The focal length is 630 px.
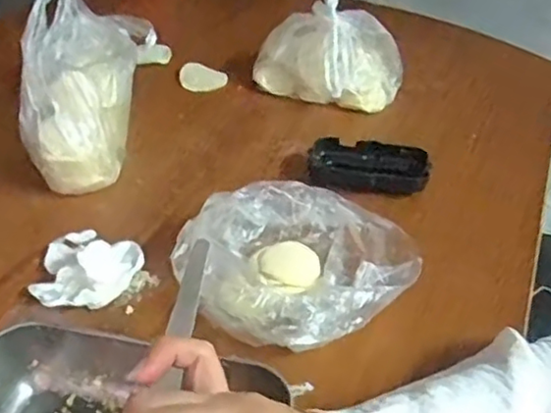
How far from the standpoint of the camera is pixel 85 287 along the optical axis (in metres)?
0.469

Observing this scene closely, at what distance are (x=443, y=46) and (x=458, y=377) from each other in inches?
21.77

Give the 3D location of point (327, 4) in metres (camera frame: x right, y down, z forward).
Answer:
(0.057, -0.219, 0.680)

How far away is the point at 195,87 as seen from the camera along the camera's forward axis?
2.384 ft

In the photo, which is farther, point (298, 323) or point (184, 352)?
point (298, 323)

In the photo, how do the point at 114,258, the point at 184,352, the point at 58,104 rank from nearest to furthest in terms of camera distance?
the point at 184,352 < the point at 114,258 < the point at 58,104

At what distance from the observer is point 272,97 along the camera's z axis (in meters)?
0.714

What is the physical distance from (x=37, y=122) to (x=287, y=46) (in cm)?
30.2

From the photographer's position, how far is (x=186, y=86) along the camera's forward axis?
2.405 ft

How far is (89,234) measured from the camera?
20.89 inches

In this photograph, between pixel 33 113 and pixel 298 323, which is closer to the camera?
pixel 298 323

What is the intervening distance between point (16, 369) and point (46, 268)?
111 millimetres

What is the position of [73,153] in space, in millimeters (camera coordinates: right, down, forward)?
(-175, -46, 553)

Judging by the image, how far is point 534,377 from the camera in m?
0.349

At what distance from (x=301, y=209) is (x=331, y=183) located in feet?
0.231

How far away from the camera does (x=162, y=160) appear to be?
621 mm

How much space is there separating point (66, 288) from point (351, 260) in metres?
0.217

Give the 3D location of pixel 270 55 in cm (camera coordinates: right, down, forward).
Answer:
(-0.6, -17.8, 74.3)

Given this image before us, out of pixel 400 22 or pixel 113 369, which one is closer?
pixel 113 369

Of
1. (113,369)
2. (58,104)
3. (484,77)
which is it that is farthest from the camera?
(484,77)

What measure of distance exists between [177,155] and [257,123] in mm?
102

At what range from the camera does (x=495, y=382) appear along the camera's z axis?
345 mm

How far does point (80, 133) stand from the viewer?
1.807ft
